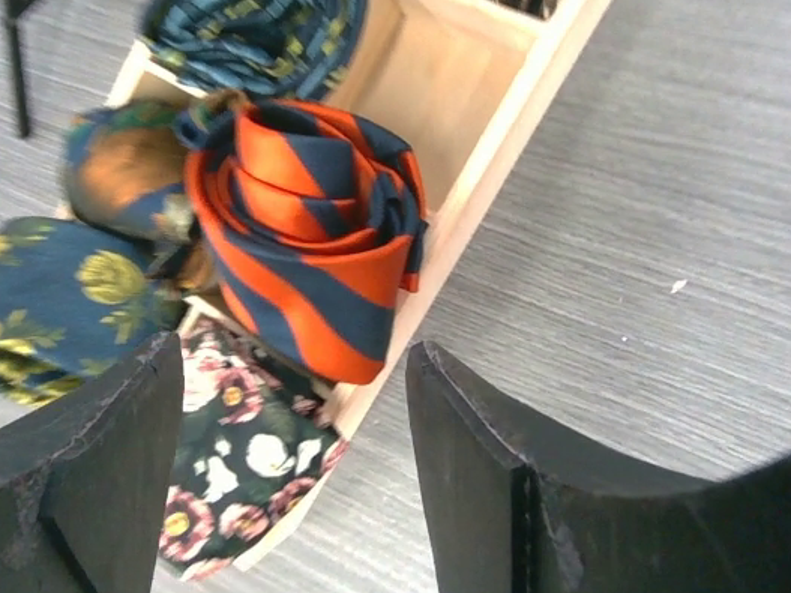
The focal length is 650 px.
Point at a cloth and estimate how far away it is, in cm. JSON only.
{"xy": [254, 18], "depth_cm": 24.6}
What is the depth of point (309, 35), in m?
0.240
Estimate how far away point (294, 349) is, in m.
0.219
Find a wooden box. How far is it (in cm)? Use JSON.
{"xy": [461, 63], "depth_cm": 26.6}
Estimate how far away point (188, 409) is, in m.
0.236
